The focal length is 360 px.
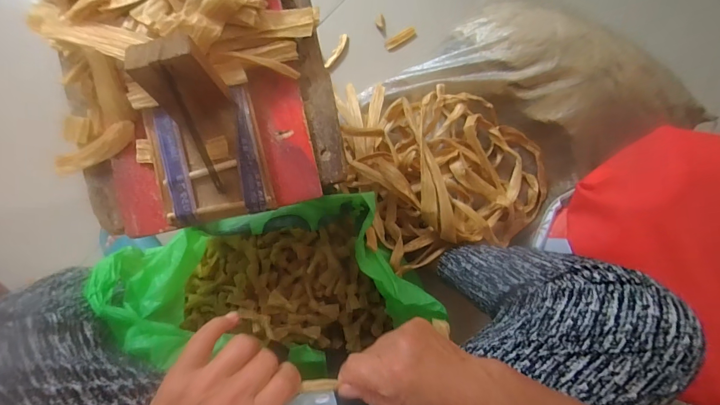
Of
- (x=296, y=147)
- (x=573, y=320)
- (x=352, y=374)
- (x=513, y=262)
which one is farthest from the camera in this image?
(x=513, y=262)

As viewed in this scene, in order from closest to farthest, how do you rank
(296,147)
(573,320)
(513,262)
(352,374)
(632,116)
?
(352,374), (296,147), (573,320), (513,262), (632,116)

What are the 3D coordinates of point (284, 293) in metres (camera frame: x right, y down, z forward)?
(-0.125, 0.150, 0.588)

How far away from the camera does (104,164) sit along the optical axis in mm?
307

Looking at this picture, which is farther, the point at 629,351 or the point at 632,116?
the point at 632,116

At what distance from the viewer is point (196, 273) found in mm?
579

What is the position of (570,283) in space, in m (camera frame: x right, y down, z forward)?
(0.244, 0.094, 0.414)

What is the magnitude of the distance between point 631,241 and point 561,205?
14.3 cm

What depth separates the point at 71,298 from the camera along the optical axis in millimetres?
390

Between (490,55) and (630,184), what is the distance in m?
0.307

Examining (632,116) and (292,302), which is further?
(632,116)

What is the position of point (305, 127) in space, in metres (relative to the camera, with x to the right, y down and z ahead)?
(-0.050, -0.068, 0.324)

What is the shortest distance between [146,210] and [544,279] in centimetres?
44.5

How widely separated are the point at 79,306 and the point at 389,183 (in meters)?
0.419

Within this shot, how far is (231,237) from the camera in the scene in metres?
0.586

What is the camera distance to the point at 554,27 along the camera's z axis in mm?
619

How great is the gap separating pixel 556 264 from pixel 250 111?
405mm

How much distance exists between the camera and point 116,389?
33.4cm

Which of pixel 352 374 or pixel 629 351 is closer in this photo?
pixel 352 374

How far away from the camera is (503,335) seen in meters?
0.434

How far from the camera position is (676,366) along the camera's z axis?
0.341 metres

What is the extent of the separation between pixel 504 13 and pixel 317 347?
68.0 centimetres

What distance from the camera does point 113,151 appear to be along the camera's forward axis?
302mm
